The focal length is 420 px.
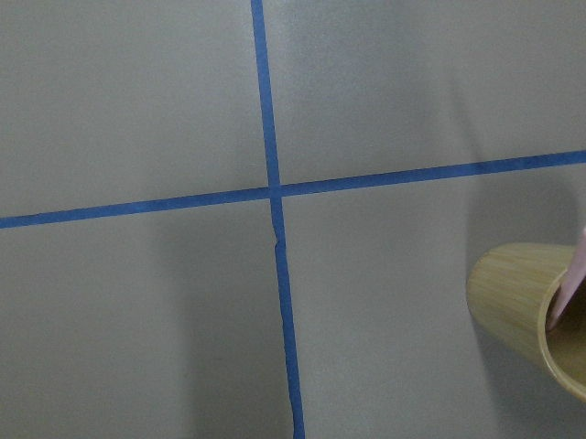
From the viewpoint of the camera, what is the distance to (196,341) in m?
0.370

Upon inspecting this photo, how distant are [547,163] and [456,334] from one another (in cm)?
15.7

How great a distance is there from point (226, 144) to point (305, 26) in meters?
0.121

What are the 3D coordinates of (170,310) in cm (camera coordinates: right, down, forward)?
(-10.9, 8.1, 37.3)

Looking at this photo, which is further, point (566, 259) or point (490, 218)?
point (490, 218)

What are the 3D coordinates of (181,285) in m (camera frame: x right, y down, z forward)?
(-0.099, 0.060, 0.372)

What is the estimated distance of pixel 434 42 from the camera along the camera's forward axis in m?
0.351

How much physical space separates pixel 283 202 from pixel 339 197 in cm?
4.8

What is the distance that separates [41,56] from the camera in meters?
0.387

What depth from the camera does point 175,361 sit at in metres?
0.372

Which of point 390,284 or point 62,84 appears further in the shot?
point 62,84

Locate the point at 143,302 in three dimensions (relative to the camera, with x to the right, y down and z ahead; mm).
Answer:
(-134, 75, 375)

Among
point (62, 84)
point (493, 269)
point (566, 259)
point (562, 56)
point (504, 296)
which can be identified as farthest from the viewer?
point (62, 84)

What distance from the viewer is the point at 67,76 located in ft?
1.260

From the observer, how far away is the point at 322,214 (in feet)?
1.178

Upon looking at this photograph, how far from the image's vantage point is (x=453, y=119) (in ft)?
1.144

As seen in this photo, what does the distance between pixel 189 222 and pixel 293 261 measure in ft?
0.318

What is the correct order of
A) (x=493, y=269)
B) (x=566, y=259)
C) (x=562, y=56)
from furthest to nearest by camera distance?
(x=562, y=56)
(x=493, y=269)
(x=566, y=259)

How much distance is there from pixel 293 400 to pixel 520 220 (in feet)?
0.787

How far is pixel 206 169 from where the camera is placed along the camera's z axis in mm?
370

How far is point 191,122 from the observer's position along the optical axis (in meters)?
0.372

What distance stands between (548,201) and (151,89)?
0.348 meters

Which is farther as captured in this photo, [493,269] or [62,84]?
[62,84]
